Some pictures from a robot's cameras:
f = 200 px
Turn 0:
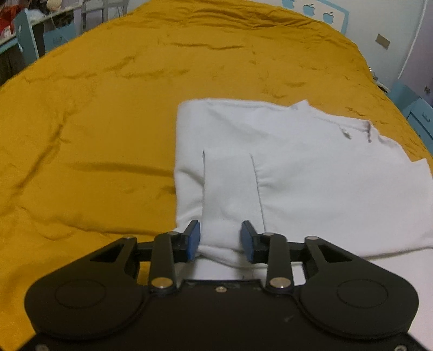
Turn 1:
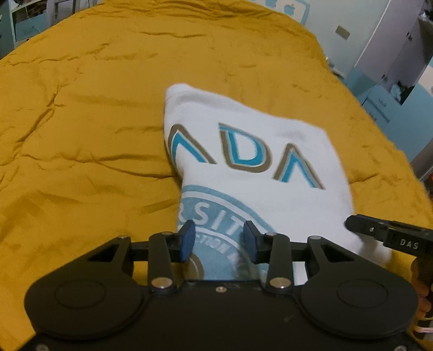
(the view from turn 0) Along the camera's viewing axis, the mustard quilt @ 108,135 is 21.3cm out.
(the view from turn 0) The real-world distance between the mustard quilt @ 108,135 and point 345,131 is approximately 32.5cm.
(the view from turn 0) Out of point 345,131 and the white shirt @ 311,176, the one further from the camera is point 345,131.
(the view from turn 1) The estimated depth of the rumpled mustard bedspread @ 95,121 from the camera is 23.2cm.
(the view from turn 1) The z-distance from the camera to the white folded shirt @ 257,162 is 24.6cm.
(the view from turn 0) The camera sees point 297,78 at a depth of 45.9cm.
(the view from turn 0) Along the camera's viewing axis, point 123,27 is 61.9cm out.
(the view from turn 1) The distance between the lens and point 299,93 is 50.7cm.
